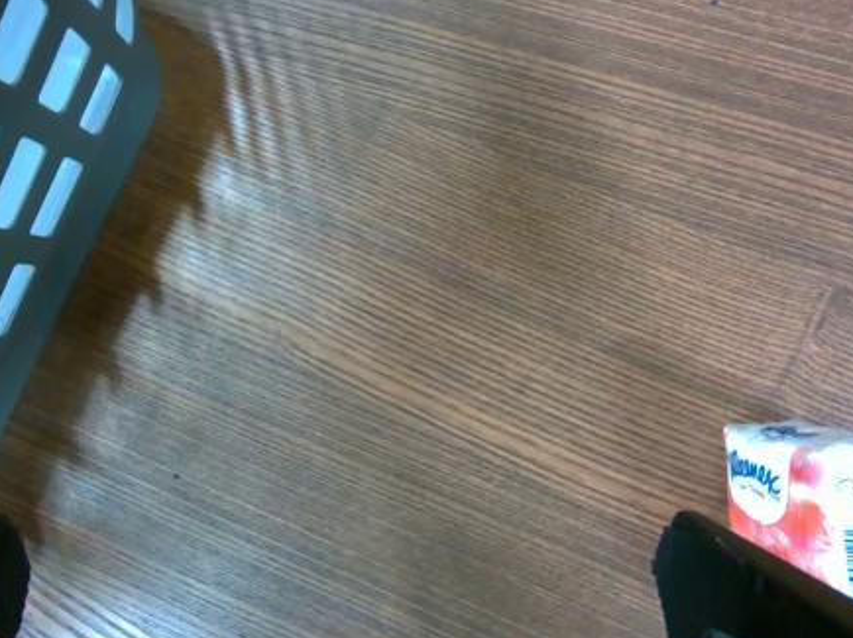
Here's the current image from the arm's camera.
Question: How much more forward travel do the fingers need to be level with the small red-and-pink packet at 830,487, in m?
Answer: 0.057

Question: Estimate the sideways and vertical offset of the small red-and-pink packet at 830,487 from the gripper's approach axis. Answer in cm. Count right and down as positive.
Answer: [+12.5, +3.7]

